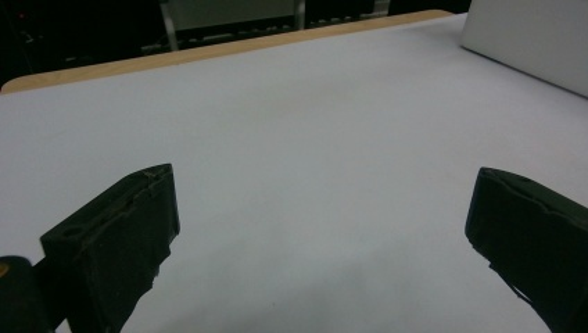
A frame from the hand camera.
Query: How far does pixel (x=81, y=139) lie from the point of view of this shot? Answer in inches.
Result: 10.2 in
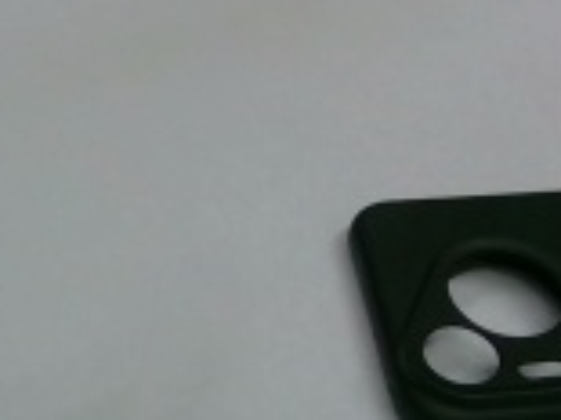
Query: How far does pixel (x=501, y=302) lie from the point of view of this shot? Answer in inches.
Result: 8.2 in
